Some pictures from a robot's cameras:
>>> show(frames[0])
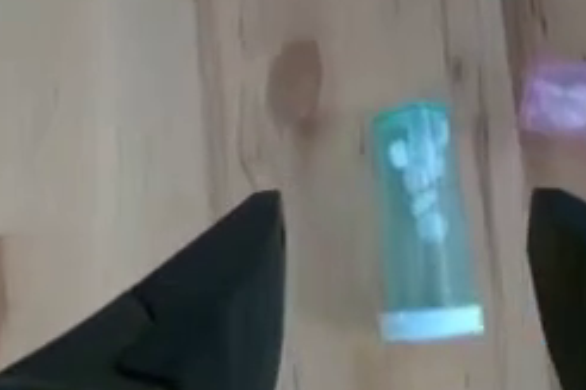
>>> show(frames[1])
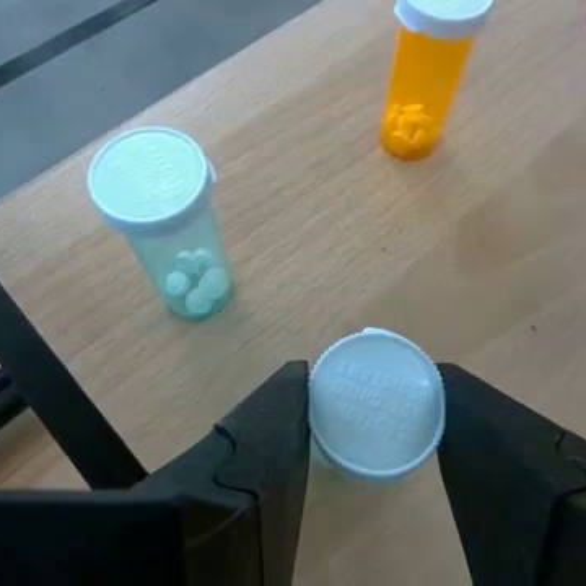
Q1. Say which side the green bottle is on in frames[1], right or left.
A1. left

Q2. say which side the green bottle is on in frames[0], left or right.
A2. right

